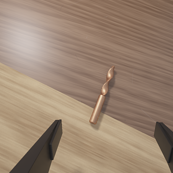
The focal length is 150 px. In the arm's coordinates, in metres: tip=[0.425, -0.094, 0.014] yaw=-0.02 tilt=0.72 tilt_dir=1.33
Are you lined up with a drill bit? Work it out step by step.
Drill bit: at (101, 97)
Where the gripper would land if lowered vertically: (97, 129)
Offset right in the picture ≈ 0.002 m
Offset up in the picture ≈ 0.036 m
Picture right, in the arm's axes = (cos(yaw), sin(yaw)) = (cos(-0.02), sin(-0.02)) = (1.000, -0.020)
Picture up, in the arm's axes = (-sin(yaw), cos(yaw)) = (0.020, 1.000)
Move = offset right × picture right + offset up × picture up = 0.002 × (1.000, -0.020) + 0.036 × (0.020, 1.000) = (0.003, 0.036) m
New position = tip + move = (0.425, -0.094) + (0.003, 0.036) = (0.428, -0.058) m
Length of the move = √(0.003² + 0.036²) = 0.036 m
Lined up (within 0.02 m)? 0.036 ≥ 0.02, so no
